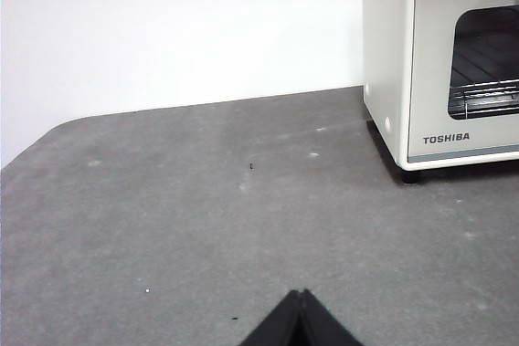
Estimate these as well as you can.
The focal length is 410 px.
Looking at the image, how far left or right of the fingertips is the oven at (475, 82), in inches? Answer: 5.7 inches to the right
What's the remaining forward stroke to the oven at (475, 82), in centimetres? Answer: 26.0 centimetres
